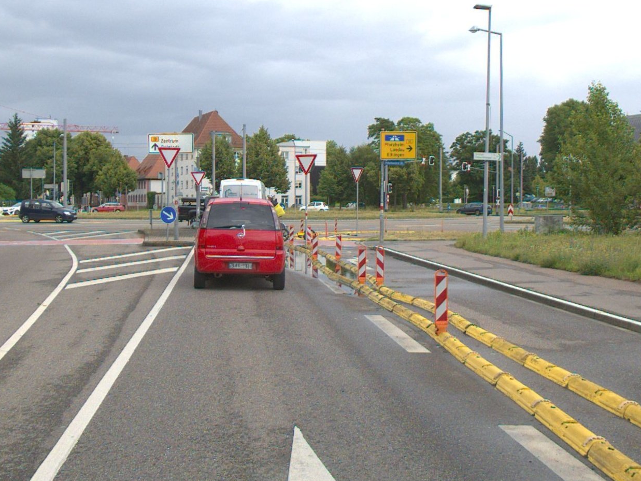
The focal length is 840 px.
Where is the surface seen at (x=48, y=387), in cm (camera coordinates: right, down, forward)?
(-225, 116, 685)

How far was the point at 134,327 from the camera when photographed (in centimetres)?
1013

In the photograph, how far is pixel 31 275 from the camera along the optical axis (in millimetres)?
18067

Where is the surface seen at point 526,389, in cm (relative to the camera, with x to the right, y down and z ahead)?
(164, 113, 680)

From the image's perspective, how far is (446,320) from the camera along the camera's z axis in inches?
450

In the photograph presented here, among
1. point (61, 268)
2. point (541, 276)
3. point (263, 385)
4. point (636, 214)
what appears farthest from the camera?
point (636, 214)

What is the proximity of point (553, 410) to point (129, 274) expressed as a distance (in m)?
12.7

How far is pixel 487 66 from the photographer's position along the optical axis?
29.9 m

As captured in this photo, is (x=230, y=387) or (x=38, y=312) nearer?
(x=230, y=387)

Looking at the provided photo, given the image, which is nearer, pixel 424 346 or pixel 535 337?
pixel 424 346

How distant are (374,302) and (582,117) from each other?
24.1 meters

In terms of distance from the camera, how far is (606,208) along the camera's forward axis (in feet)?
109

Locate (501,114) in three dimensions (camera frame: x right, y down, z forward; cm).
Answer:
(902, -597, 4209)

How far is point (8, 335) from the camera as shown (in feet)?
31.8

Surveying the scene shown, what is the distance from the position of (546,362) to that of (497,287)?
8.35 m

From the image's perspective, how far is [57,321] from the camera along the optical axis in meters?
10.8

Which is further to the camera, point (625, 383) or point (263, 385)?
point (625, 383)

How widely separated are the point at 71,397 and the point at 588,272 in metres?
13.6

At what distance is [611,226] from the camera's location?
33.9 m

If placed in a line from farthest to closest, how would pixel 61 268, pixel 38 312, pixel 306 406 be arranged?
pixel 61 268
pixel 38 312
pixel 306 406

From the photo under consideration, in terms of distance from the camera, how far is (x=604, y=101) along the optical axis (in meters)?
34.6

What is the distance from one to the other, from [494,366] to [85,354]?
3.99 meters

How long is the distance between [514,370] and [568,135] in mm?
29786
